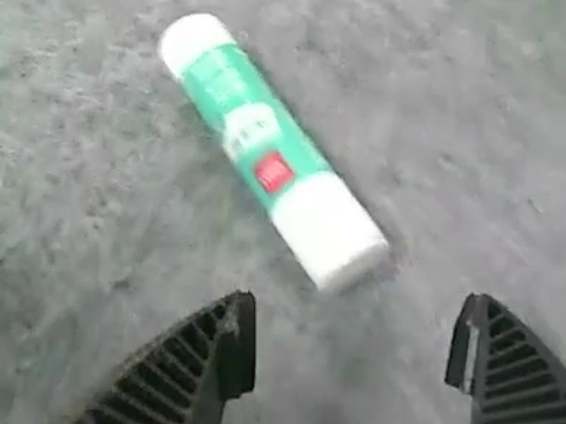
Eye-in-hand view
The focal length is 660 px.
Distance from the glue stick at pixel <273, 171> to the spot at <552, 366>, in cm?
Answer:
Close to 8.1 cm.
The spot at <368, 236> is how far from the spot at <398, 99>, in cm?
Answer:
~5.4 cm
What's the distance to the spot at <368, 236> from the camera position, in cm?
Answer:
15.4 cm or so.
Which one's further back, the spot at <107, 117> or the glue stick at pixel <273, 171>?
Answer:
My answer is the spot at <107, 117>.
